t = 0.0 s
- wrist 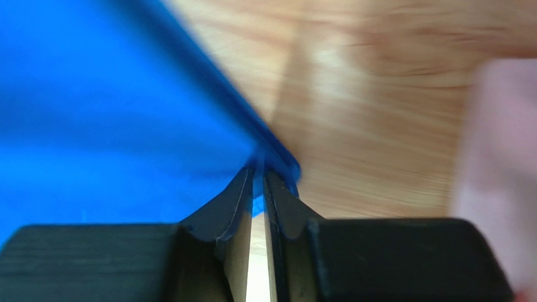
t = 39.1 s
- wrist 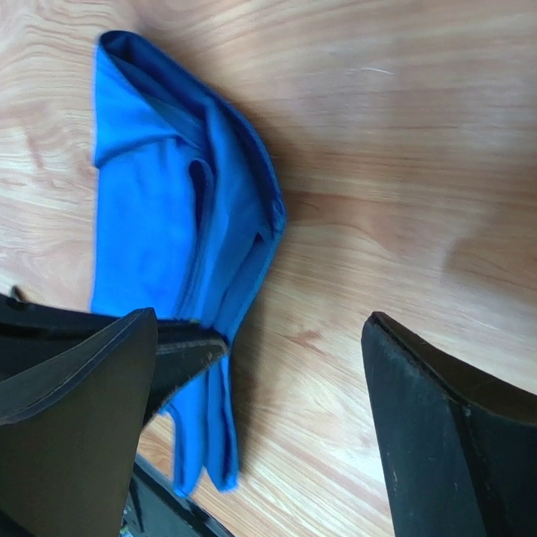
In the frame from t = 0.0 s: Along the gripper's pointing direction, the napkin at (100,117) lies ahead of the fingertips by 0.021 m.
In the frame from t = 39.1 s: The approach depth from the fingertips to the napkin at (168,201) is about 0.099 m.
